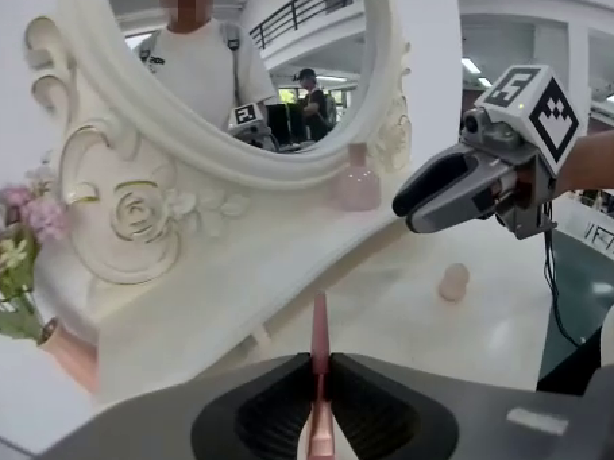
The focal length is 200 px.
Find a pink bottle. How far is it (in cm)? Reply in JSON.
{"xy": [358, 182], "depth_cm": 31.1}
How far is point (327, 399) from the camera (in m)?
0.095
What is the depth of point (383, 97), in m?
0.326
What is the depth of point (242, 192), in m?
0.246
